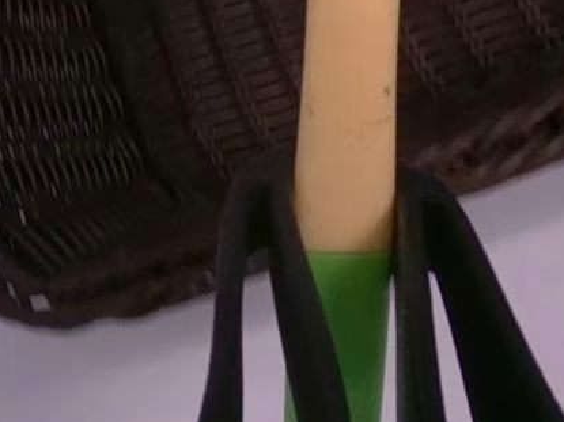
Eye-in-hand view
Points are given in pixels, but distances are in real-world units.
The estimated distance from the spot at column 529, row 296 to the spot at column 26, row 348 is 206mm.
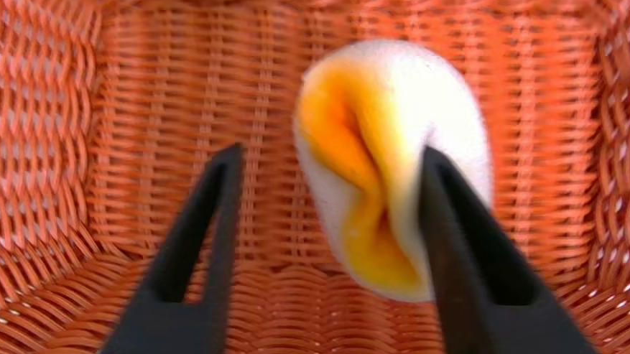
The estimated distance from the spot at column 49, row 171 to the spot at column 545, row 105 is 223mm.
